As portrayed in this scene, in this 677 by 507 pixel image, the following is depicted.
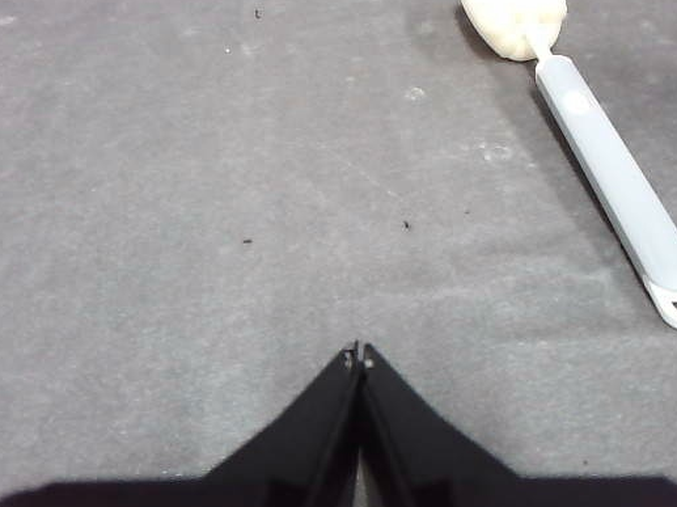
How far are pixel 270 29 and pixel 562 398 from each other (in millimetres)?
331

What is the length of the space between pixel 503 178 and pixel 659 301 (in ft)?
0.303

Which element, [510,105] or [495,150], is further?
[510,105]

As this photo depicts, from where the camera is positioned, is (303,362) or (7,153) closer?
(303,362)

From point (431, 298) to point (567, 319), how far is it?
0.050 metres

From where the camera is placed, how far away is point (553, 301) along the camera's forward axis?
0.223 meters

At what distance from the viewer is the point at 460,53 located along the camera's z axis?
0.368 metres

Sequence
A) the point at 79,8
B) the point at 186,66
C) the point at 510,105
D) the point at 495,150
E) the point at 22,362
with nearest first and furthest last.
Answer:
the point at 22,362, the point at 495,150, the point at 510,105, the point at 186,66, the point at 79,8

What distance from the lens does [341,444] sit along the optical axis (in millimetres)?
100

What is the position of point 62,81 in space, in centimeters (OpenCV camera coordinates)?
(-18.4, -11.5, 40.3)

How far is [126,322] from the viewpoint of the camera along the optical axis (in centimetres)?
24.5

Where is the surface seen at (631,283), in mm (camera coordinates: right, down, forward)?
(112, 11, 224)

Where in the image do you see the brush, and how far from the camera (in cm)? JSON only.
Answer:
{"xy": [591, 138], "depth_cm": 26.2}

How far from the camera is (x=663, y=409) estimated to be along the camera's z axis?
0.188 metres

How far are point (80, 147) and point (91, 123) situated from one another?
0.94 inches

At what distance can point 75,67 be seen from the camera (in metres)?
0.416

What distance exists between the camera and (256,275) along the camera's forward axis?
254mm

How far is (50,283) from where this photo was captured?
0.267m
